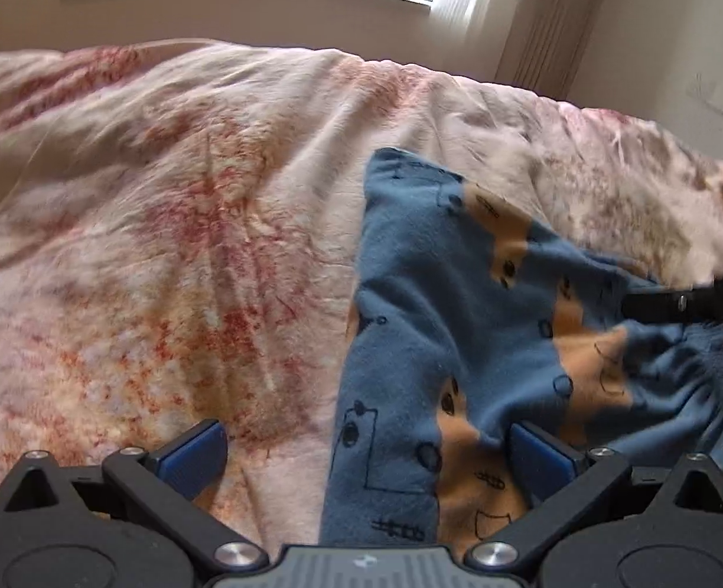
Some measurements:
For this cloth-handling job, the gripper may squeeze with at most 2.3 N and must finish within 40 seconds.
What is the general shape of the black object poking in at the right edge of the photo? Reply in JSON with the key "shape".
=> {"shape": "long and narrow"}
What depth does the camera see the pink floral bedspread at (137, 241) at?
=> 19 cm
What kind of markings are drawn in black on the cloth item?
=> Simple doodle-like line drawings
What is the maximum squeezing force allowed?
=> The gripper may squeeze with at most 2.3 N.
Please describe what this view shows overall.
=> A gripper with blue pads is held over a bed or similar surface covered in pale pink fabric with reddish and orange blotches. A blue cloth item with orange patches and black line drawings lies on the right, and a dark object pokes in at the right edge. A pale wall is visible behind.
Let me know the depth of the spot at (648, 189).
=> 36 cm
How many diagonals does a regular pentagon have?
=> A regular pentagon has five diagonals.
